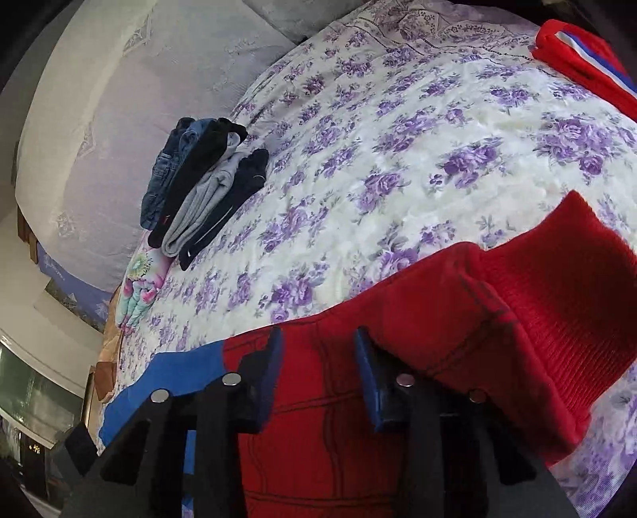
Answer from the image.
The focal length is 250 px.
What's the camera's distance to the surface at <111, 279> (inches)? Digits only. 39
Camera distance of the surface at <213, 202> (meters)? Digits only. 0.41
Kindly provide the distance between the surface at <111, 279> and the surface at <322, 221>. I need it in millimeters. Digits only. 1392
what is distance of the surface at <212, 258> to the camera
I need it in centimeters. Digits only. 37
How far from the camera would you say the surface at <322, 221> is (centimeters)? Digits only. 21
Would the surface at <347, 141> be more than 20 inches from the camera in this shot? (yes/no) no
